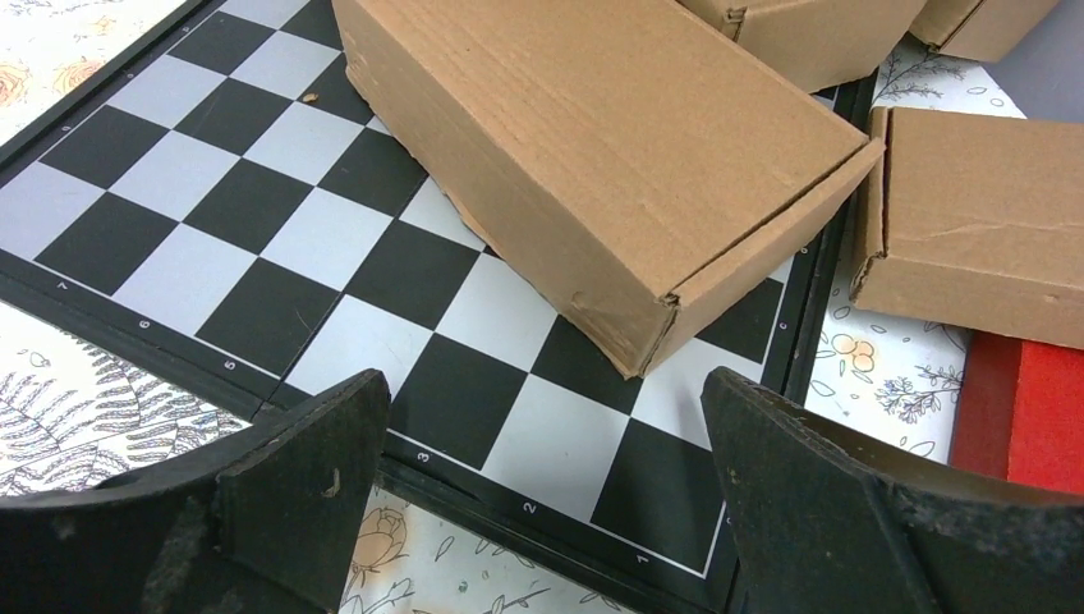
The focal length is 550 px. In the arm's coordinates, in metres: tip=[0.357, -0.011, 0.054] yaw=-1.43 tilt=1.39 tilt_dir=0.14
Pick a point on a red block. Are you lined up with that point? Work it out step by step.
Red block: at (1018, 435)
Going straight down, the gripper lands at: (542, 416)
Error right in the image ≈ 0.153 m
Error up in the image ≈ -0.005 m
Image right, in the arm's axes = (cos(yaw), sin(yaw)) = (cos(-1.43), sin(-1.43)) = (0.140, -0.990)
Image up, in the arm's axes = (-sin(yaw), cos(yaw)) = (0.990, 0.140)
Move = error right * image right + error up * image up = 0.153 * (0.140, -0.990) + (-0.005) * (0.990, 0.140) = (0.016, -0.152) m
Goal = tip + move = (0.357, -0.011) + (0.016, -0.152) = (0.373, -0.163) m
Length of the move = sqrt(0.016^2 + (-0.152)^2) = 0.153 m
Lined up (within 0.02 m)? 0.153 >= 0.02, so no
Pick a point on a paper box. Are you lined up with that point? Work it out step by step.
Paper box: at (826, 41)
Going straight down, the gripper lands at: (542, 416)
Error right in the image ≈ 0.110 m
Error up in the image ≈ 0.141 m
Image right, in the arm's axes = (cos(yaw), sin(yaw)) = (cos(-1.43), sin(-1.43)) = (0.140, -0.990)
Image up, in the arm's axes = (-sin(yaw), cos(yaw)) = (0.990, 0.140)
Move = error right * image right + error up * image up = 0.110 * (0.140, -0.990) + 0.141 * (0.990, 0.140) = (0.155, -0.089) m
Goal = tip + move = (0.357, -0.011) + (0.155, -0.089) = (0.512, -0.100) m
Length of the move = sqrt(0.155^2 + (-0.089)^2) = 0.179 m
Lined up (within 0.02 m)? 0.179 >= 0.02, so no
